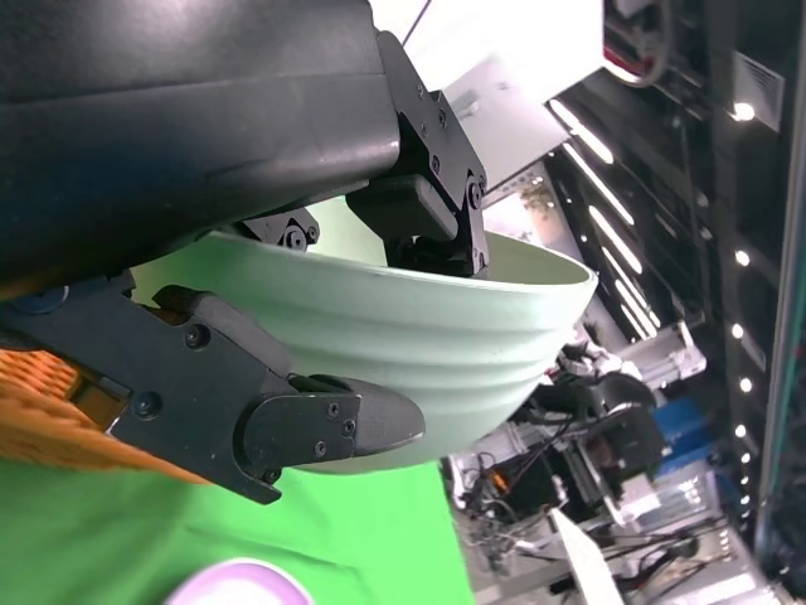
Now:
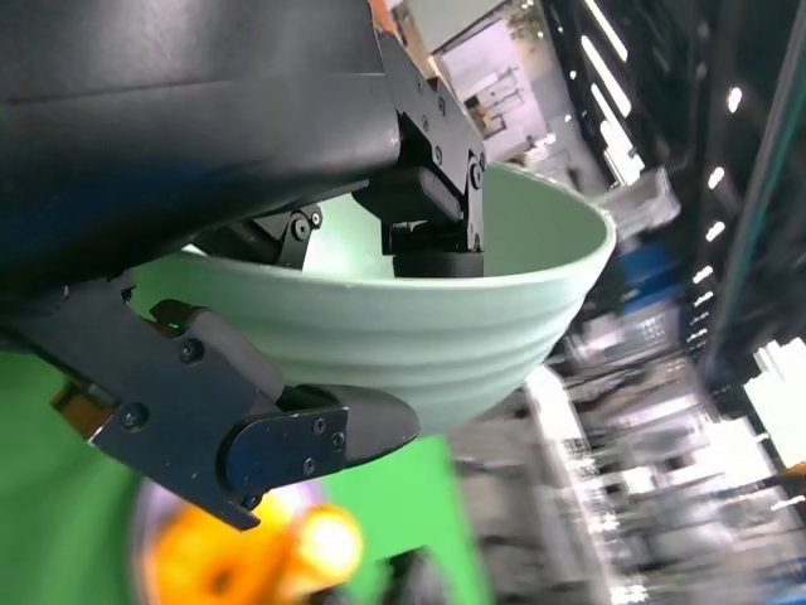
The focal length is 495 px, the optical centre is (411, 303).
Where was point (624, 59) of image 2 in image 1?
[631, 225]
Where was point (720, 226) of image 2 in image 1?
[748, 382]
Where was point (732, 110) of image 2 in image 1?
[741, 270]
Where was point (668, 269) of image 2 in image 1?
[700, 426]
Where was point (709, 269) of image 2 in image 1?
[743, 428]
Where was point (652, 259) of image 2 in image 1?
[683, 414]
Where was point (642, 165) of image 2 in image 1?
[659, 323]
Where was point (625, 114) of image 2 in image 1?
[638, 271]
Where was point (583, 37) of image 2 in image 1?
[591, 206]
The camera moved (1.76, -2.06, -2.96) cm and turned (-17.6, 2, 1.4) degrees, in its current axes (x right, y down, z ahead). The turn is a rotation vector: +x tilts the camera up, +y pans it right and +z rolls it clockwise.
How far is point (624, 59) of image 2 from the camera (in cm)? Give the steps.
Same point in image 1: (631, 225)
Lens distortion: small
Corrected for the turn = (631, 225) rotated by (17.6, -2, -1.4) degrees = (628, 52)
Disparity in y = 52 - 59 = -7 px, too small to triangulate
Depth by eye ≈ 553.4 cm
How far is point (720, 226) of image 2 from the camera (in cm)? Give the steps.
Same point in image 1: (748, 382)
Lens distortion: small
Corrected for the turn = (748, 382) rotated by (17.6, -2, -1.4) degrees = (724, 221)
Disparity in y = 221 - 226 = -5 px, too small to triangulate
Depth by eye ≈ 544.2 cm
